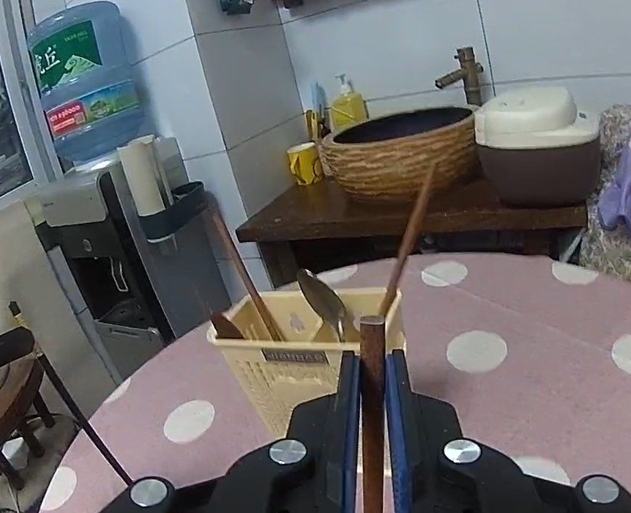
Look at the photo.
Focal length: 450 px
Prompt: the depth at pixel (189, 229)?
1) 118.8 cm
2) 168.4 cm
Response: 1

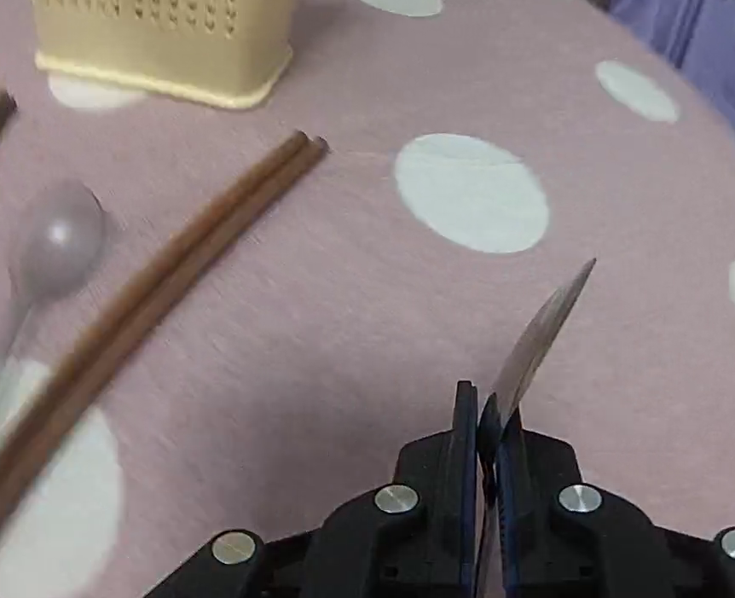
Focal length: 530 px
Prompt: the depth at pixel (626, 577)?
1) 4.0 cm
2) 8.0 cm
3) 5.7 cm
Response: 3

